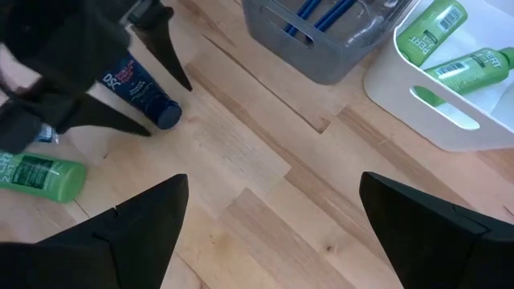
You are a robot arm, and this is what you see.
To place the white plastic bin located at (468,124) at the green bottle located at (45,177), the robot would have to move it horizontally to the left in the image.
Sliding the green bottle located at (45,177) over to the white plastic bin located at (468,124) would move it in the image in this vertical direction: up.
